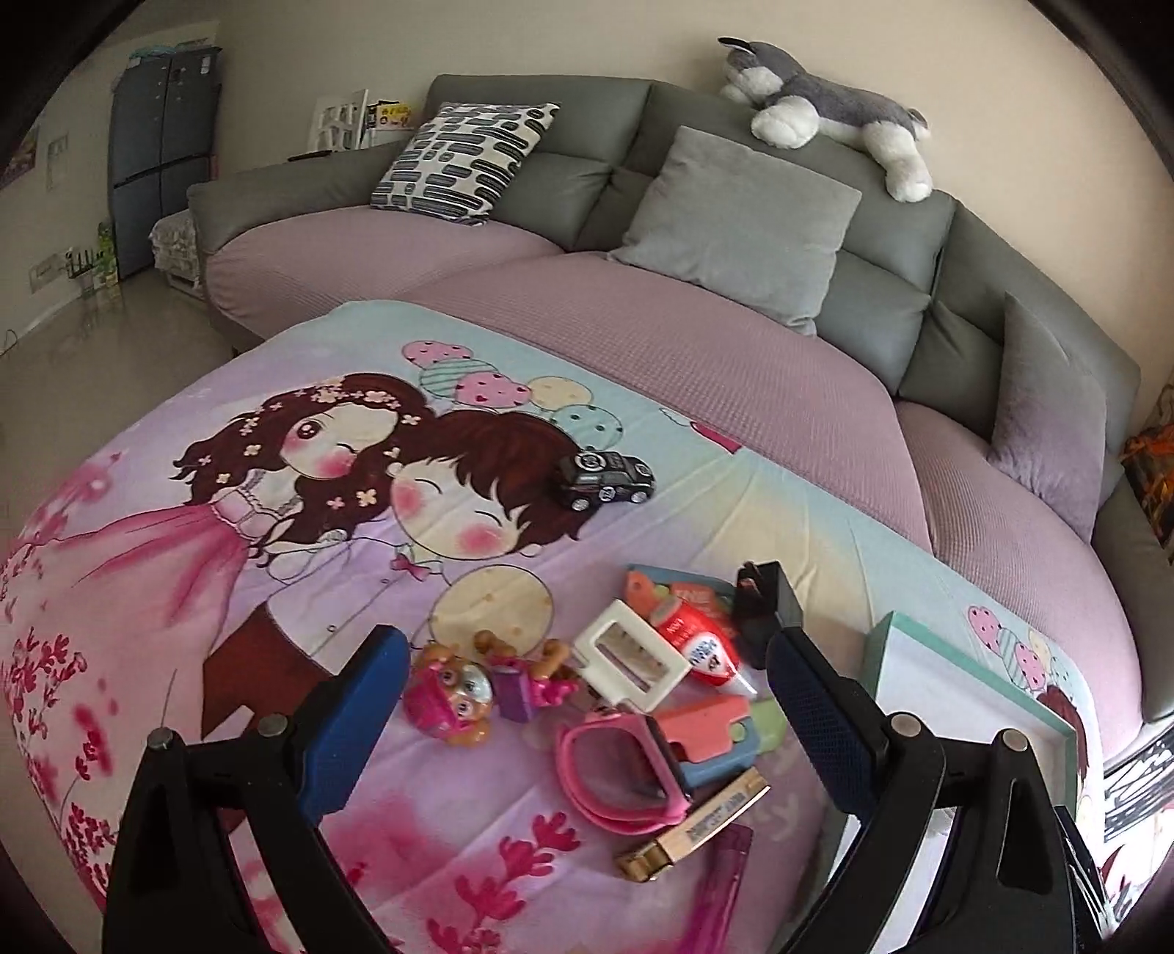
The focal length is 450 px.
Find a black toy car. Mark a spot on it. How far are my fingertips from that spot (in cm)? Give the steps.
Where the fingertips would meet: pixel (584, 622), depth ~ 13.1 cm
Black toy car: pixel (605, 478), depth ~ 29.0 cm
Forward = object depth - fingertip depth = 29.0 - 13.1 = 15.9 cm
Right of the fingertips ~ 1.3 cm
Down from the fingertips ~ -5.2 cm
Total distance = sqrt(forward**2 + right**2 + down**2) = sqrt(15.9**2 + 1.3**2 + (-5.2)**2) = 16.8 cm
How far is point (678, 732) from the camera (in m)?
0.190
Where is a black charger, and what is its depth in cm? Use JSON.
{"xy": [764, 602], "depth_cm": 21.9}
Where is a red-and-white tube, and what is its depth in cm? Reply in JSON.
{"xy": [693, 639], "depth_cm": 21.4}
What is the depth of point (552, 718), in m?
0.201
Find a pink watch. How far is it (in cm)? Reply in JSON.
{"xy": [624, 764], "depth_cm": 18.9}
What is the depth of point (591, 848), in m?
0.159
